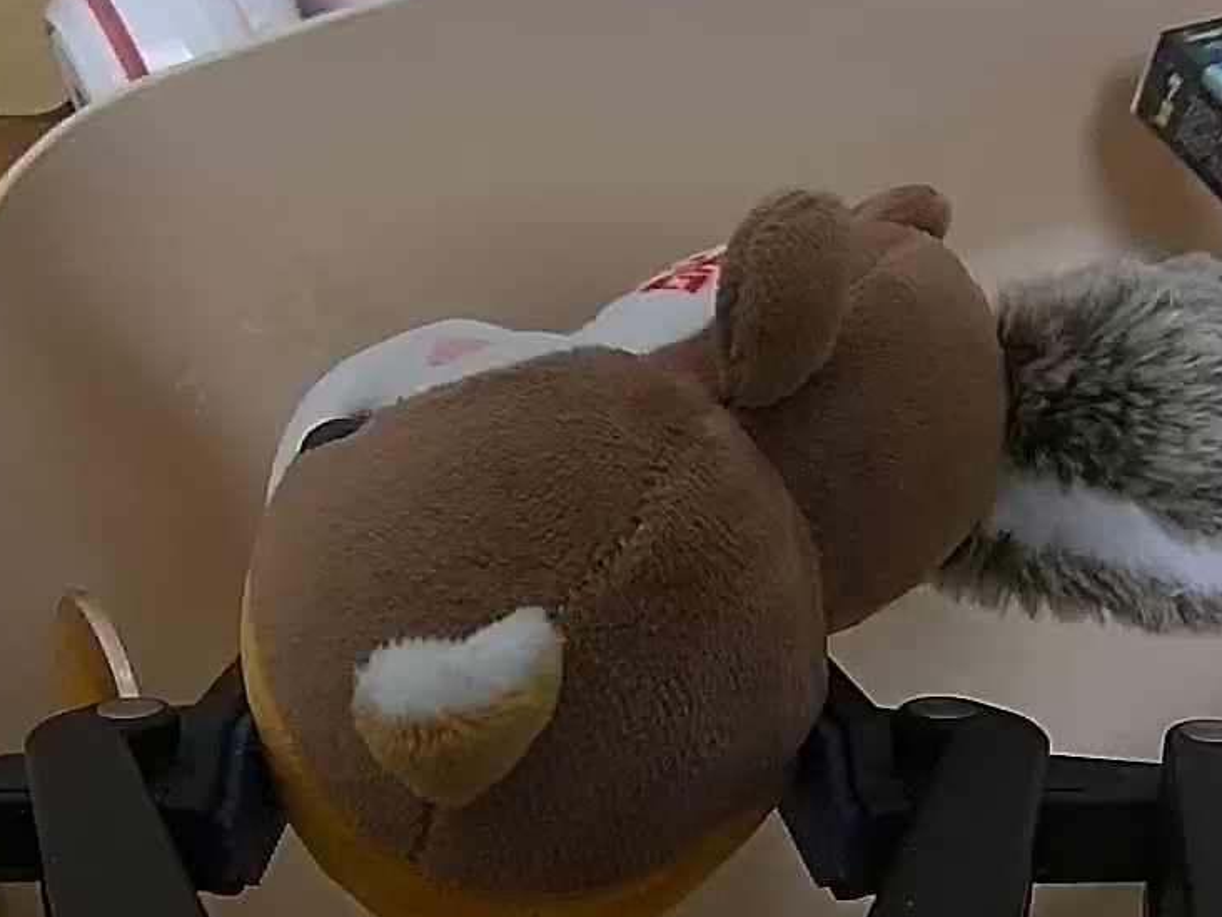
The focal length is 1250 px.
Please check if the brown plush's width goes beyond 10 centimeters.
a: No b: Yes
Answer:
a
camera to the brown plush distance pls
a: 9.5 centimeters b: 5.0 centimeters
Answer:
a
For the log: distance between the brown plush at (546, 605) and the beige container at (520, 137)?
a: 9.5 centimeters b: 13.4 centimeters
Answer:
b
